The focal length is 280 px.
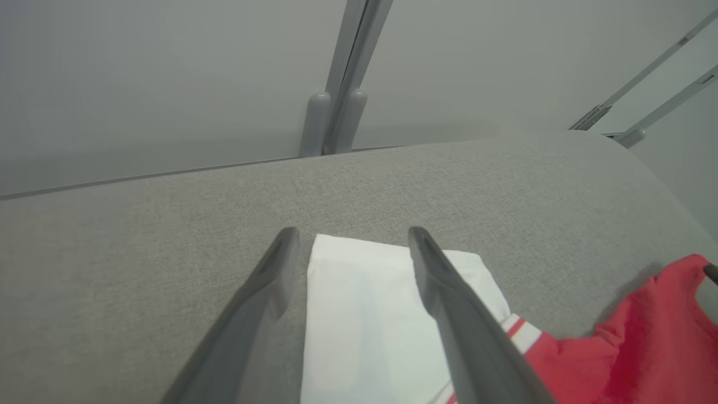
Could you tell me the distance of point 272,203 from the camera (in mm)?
190

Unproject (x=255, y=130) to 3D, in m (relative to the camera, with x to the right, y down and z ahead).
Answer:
(-0.157, -0.101, 0.421)

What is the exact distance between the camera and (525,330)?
0.175 metres

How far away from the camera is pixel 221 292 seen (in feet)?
0.486

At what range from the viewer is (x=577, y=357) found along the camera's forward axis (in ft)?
0.561

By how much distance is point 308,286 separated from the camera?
16.2cm

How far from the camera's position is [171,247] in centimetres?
15.5

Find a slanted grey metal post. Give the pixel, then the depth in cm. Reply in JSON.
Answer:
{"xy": [348, 72], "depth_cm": 40.6}

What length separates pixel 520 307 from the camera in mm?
197

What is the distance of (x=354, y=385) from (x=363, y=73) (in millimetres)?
398

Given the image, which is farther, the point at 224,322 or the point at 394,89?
the point at 394,89

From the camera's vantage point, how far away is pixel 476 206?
0.814 feet

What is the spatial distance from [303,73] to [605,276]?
1.348 ft

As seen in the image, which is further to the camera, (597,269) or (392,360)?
(597,269)

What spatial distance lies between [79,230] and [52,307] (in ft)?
0.140

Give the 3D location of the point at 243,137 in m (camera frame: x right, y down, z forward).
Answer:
(-0.176, -0.091, 0.424)

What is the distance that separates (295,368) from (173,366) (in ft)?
0.184

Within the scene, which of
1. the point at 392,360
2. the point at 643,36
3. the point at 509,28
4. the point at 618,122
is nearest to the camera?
the point at 392,360
